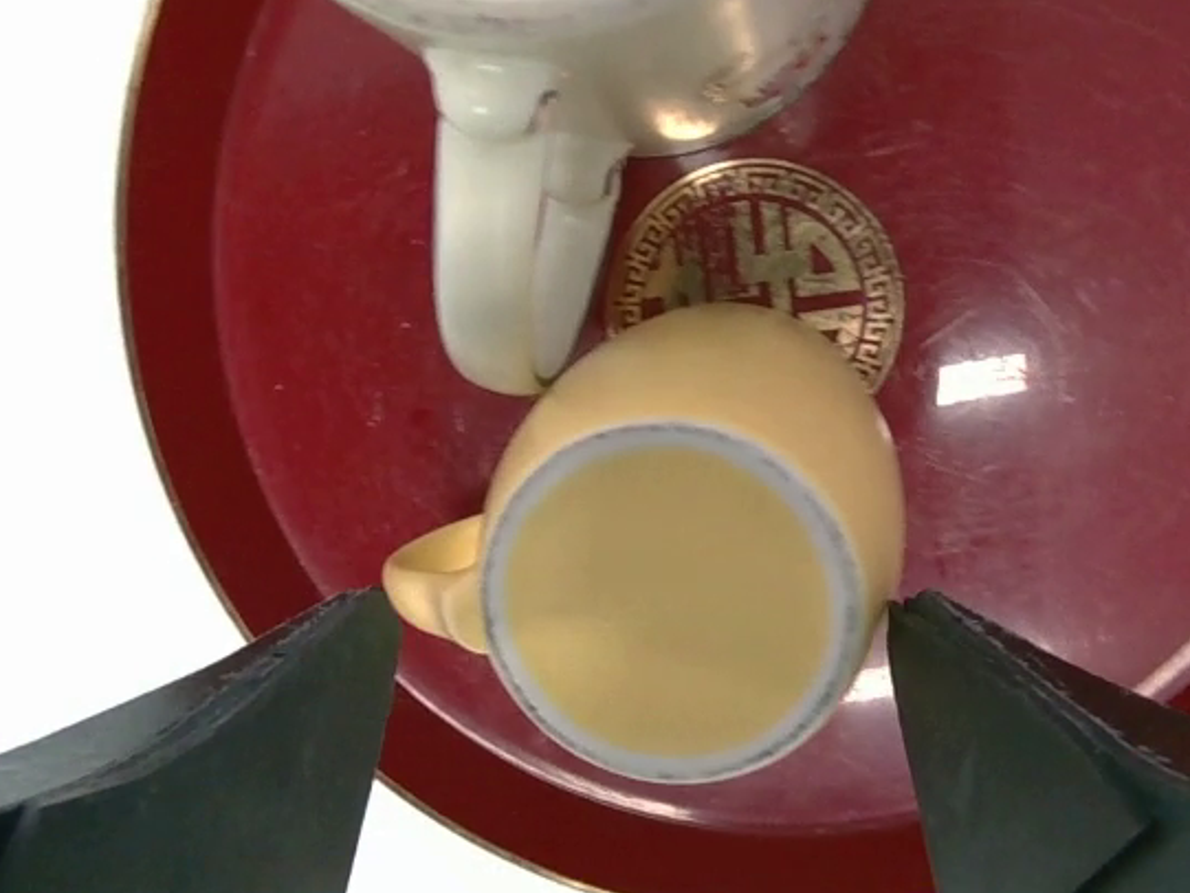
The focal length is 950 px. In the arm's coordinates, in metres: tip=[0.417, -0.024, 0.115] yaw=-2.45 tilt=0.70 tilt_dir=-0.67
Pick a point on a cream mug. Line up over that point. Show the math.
Cream mug: at (674, 564)
Going straight down, the gripper lands at: (637, 608)
Offset right in the image ≈ 0.008 m
Offset up in the image ≈ 0.011 m
Image right, in the arm's axes = (cos(yaw), sin(yaw)) = (cos(-2.45), sin(-2.45)) = (-0.770, -0.638)
Image up, in the arm's axes = (-sin(yaw), cos(yaw)) = (0.638, -0.770)
Move = offset right × image right + offset up × image up = 0.008 × (-0.770, -0.638) + 0.011 × (0.638, -0.770) = (0.001, -0.014) m
Target = tip + move = (0.417, -0.024) + (0.001, -0.014) = (0.418, -0.038) m
Distance to move = √(0.001² + (-0.014)²) = 0.014 m
Lined up already (within 0.02 m)? 0.014 < 0.02, so yes
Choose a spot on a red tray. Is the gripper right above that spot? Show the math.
Red tray: at (1177, 157)
Going straight down, the gripper lands at: (637, 608)
Offset right in the image ≈ 0.103 m
Offset up in the image ≈ 0.079 m
Image right, in the arm's axes = (cos(yaw), sin(yaw)) = (cos(-2.45), sin(-2.45)) = (-0.770, -0.638)
Image up, in the arm's axes = (-sin(yaw), cos(yaw)) = (0.638, -0.770)
Move = offset right × image right + offset up × image up = 0.103 × (-0.770, -0.638) + 0.079 × (0.638, -0.770) = (-0.029, -0.127) m
Target = tip + move = (0.417, -0.024) + (-0.029, -0.127) = (0.388, -0.151) m
Distance to move = √((-0.029)² + (-0.127)²) = 0.130 m
Lined up (within 0.02 m)? 0.130 ≥ 0.02, so no
